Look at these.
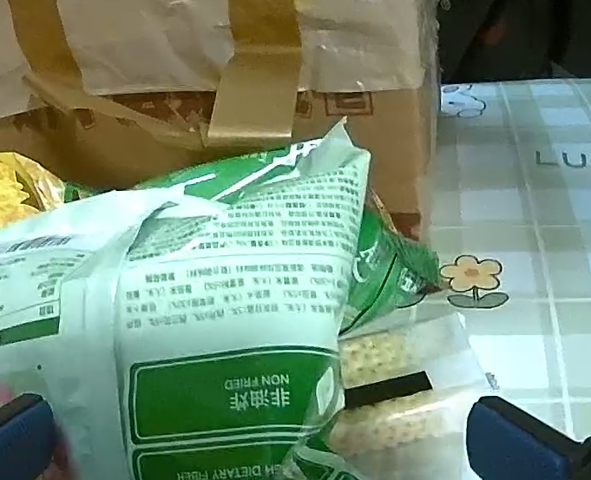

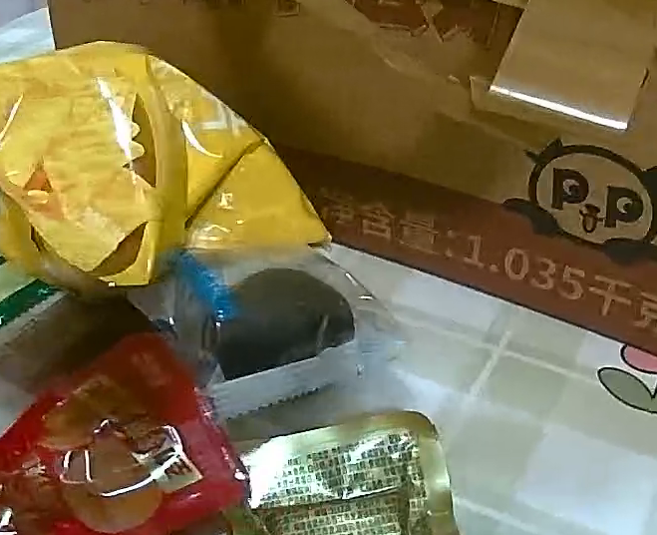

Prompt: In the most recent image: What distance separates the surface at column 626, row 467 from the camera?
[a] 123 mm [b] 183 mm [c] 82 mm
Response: [b] 183 mm

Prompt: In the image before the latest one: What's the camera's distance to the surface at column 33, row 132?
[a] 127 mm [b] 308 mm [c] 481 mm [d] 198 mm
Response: [b] 308 mm

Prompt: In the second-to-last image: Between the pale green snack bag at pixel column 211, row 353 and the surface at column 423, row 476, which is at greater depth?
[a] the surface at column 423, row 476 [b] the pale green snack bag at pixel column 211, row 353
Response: [a] the surface at column 423, row 476

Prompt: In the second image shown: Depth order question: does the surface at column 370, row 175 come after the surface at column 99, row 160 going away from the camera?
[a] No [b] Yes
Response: [b] Yes

